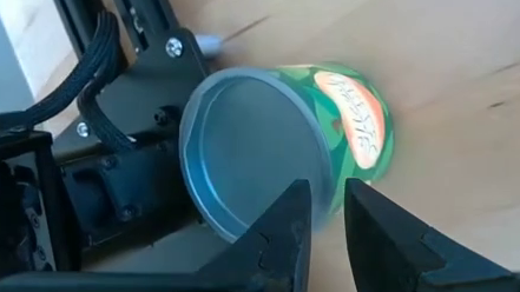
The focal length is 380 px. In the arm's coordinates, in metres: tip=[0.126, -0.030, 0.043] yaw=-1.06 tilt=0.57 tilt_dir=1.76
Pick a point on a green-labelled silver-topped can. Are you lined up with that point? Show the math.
Green-labelled silver-topped can: pixel (285, 124)
Where the gripper would land: (368, 164)
Gap right in the image ≈ -0.023 m
Gap up in the image ≈ 0.015 m
Image right, in the arm's axes = (cos(yaw), sin(yaw)) = (cos(-1.06), sin(-1.06)) = (0.489, -0.872)
Image up, in the arm's axes = (-sin(yaw), cos(yaw)) = (0.872, 0.489)
Move = gap right × image right + gap up × image up = -0.023 × (0.489, -0.872) + 0.015 × (0.872, 0.489) = (0.002, 0.027) m
New position = tip + move = (0.126, -0.030) + (0.002, 0.027) = (0.128, -0.003) m
Distance to move = √(0.002² + 0.027²) = 0.027 m
Lined up (within 0.02 m)? 0.027 ≥ 0.02, so no
